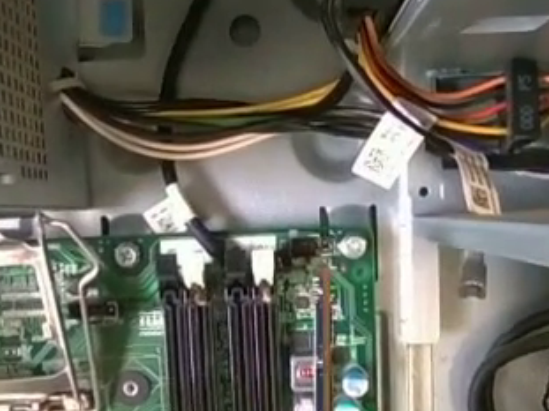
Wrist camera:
- 3D dist point 330,82 to point 145,205: 7.2 centimetres
- 3D dist point 99,18 to point 193,274: 9.0 centimetres
- 3D dist point 327,71 to point 242,55: 2.8 centimetres
